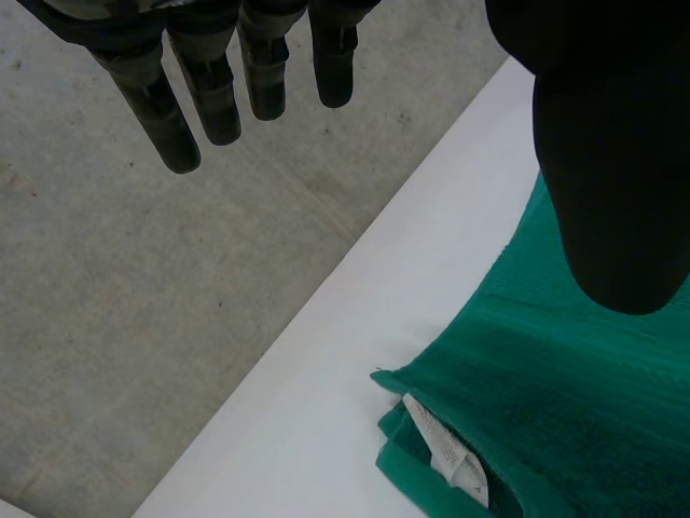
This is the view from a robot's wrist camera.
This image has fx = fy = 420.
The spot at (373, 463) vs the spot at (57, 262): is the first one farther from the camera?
No.
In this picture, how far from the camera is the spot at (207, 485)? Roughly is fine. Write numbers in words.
Four hundred sixty-three millimetres.
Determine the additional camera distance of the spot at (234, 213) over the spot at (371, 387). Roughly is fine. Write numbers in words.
Two hundred eighty-three millimetres.
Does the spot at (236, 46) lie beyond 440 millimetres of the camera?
Yes.
